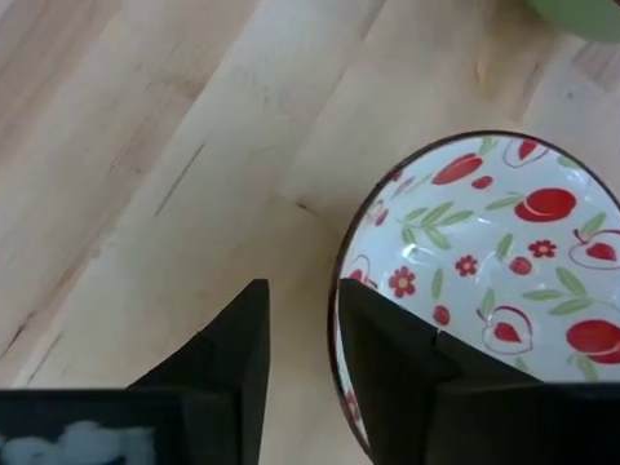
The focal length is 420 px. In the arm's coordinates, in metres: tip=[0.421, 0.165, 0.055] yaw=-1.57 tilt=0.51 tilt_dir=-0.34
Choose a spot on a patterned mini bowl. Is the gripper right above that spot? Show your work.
Patterned mini bowl: at (496, 279)
Spot straight below the gripper: (271, 297)
Gap right in the picture ~ 0.095 m
Gap up in the picture ~ 0.008 m
Picture right, in the arm's axes = (cos(yaw), sin(yaw)) = (cos(-1.57), sin(-1.57)) = (0.001, -1.000)
Picture up, in the arm's axes = (-sin(yaw), cos(yaw)) = (1.000, 0.001)
Move = gap right * picture right + gap up * picture up = 0.095 * (0.001, -1.000) + 0.008 * (1.000, 0.001) = (0.008, -0.095) m
Target = tip + move = (0.421, 0.165) + (0.008, -0.095) = (0.429, 0.070) m
Length of the move = sqrt(0.008**2 + (-0.095)**2) = 0.095 m
Lined up (within 0.02 m)? 0.095 >= 0.02, so no
